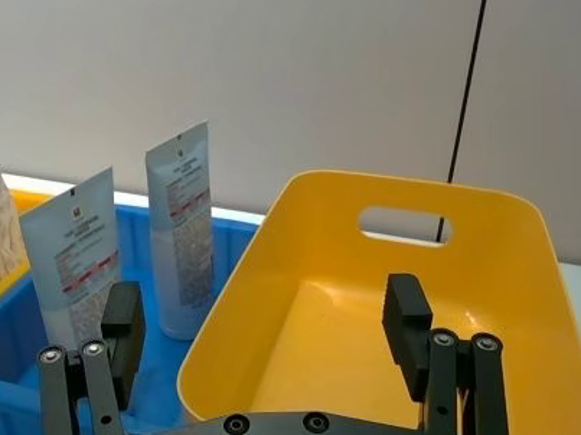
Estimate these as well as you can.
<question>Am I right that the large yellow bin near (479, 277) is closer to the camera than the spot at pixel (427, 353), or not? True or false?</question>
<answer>false</answer>
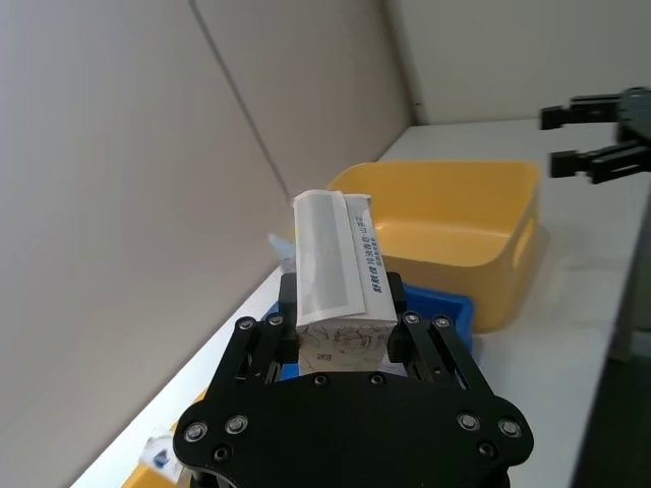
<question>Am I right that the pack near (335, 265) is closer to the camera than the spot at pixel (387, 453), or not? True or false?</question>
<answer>false</answer>
